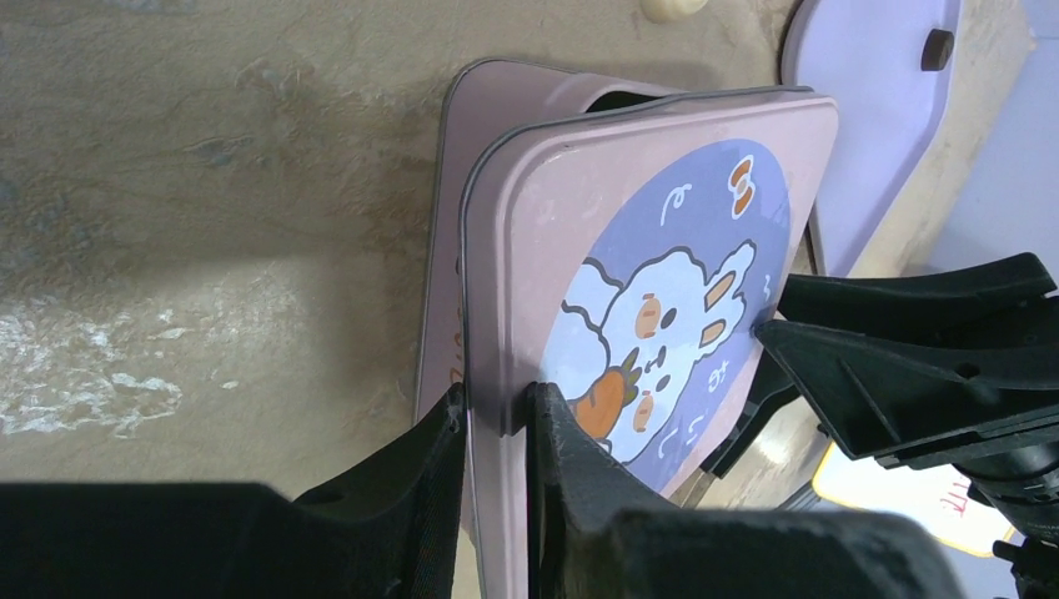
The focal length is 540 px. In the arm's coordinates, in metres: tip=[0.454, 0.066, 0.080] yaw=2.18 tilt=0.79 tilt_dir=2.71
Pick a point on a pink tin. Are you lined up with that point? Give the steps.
Pink tin: pixel (627, 190)
Where the gripper would land, going straight down: (509, 395)
Error right in the picture ≈ 0.037 m
Error up in the picture ≈ 0.052 m
Picture right, in the arm's axes = (cos(yaw), sin(yaw)) = (cos(2.18), sin(2.18)) = (-0.572, 0.820)
Picture up, in the arm's axes = (-sin(yaw), cos(yaw)) = (-0.820, -0.572)
Move = error right · picture right + error up · picture up = 0.037 · (-0.572, 0.820) + 0.052 · (-0.820, -0.572) = (-0.064, 0.001) m
Target = tip + move = (0.454, 0.066) + (-0.064, 0.001) = (0.390, 0.067) m
Length of the move = √((-0.064)² + 0.001²) = 0.064 m
Lined up (within 0.02 m)? 0.064 ≥ 0.02, so no
